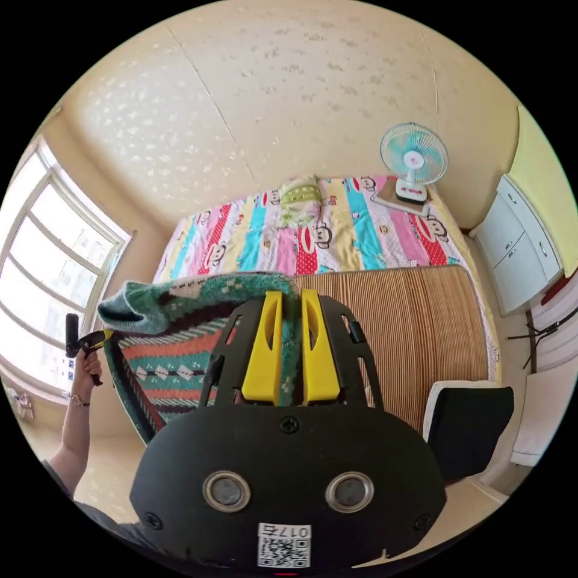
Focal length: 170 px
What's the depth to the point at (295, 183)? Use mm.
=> 1012mm.
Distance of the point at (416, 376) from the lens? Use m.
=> 0.471m.
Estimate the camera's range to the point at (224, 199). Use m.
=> 1.264m.
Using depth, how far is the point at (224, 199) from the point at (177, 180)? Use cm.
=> 45.7cm.
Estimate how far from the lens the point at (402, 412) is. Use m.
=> 0.436m.
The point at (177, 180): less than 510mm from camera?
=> No.
